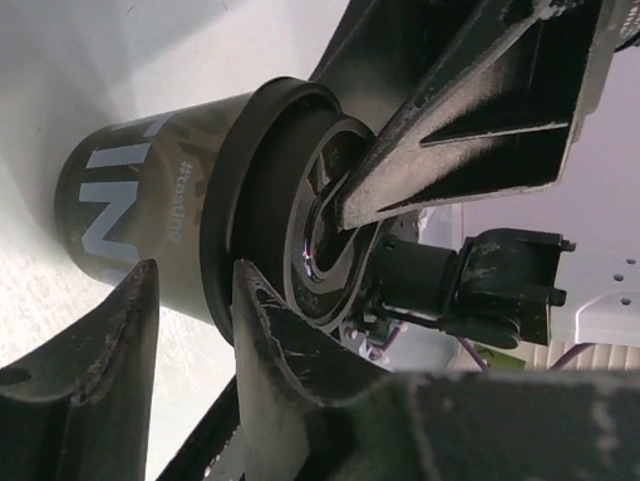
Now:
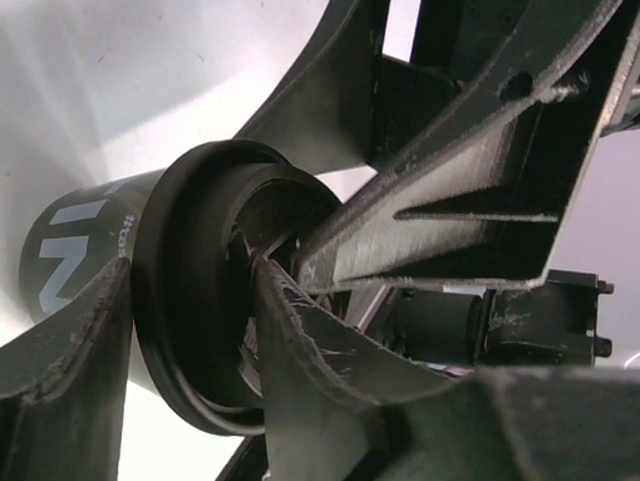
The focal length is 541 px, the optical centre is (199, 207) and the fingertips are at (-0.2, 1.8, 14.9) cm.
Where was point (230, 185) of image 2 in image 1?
[300, 134]
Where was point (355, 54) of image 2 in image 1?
[404, 4]
